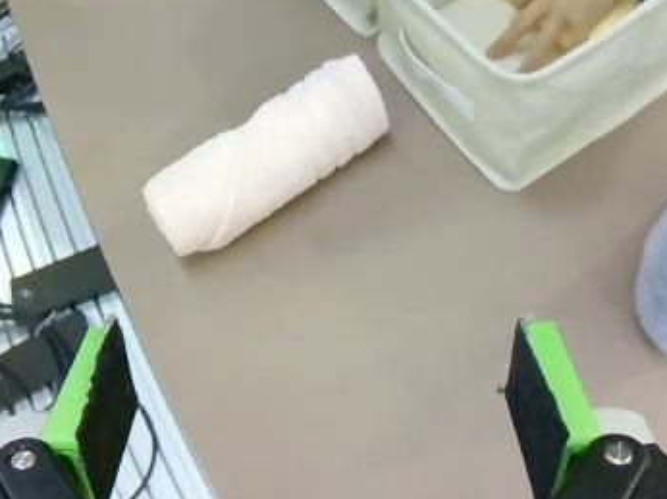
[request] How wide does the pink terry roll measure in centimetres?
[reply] 7.3
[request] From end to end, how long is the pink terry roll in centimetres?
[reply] 21.4
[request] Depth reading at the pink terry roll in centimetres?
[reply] 56.1
